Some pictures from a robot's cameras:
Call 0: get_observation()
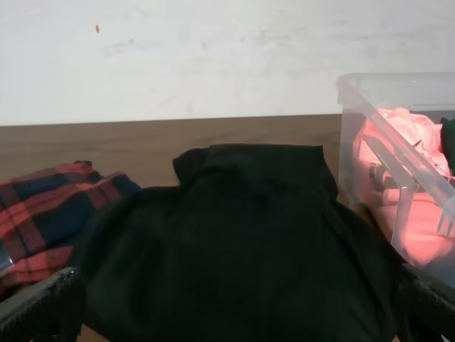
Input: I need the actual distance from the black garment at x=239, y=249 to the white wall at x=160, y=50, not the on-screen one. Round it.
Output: 41 centimetres
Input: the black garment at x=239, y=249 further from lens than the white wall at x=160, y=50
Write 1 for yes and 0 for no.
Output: 0
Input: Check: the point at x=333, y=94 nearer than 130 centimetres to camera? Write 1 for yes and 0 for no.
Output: 1
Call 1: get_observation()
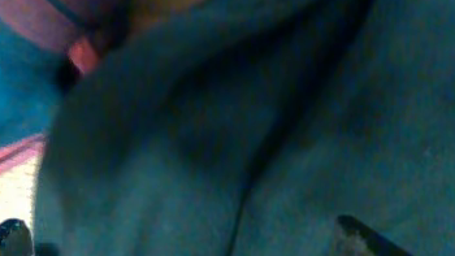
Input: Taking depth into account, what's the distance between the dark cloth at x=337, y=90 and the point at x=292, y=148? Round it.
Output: 2 centimetres
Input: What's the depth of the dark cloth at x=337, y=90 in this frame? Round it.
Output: 12 centimetres
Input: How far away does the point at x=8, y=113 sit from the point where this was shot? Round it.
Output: 13 centimetres
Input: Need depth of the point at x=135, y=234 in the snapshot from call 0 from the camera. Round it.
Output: 28 centimetres
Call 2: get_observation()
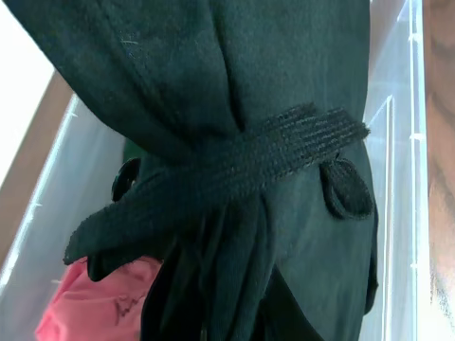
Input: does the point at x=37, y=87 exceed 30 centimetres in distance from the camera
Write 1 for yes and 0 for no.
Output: 1
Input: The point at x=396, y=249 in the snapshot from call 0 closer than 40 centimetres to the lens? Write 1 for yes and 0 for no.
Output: 1
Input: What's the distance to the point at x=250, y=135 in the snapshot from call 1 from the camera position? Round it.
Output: 12 centimetres
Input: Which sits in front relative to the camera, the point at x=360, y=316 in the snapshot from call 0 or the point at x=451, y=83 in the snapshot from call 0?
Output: the point at x=360, y=316 in the snapshot from call 0
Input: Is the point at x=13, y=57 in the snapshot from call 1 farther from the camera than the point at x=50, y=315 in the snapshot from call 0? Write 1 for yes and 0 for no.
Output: 1
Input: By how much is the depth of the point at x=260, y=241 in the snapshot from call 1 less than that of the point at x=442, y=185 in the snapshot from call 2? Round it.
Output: 17 centimetres
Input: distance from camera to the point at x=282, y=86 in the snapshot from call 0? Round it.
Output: 59 centimetres
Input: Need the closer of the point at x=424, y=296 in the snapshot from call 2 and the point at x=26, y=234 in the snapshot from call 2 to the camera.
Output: the point at x=424, y=296 in the snapshot from call 2
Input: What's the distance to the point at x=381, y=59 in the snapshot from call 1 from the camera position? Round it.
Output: 12 centimetres
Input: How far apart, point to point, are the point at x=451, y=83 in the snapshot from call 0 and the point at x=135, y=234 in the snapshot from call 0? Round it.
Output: 39 centimetres
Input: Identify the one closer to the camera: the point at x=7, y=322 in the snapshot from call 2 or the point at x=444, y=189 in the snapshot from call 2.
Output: the point at x=7, y=322 in the snapshot from call 2
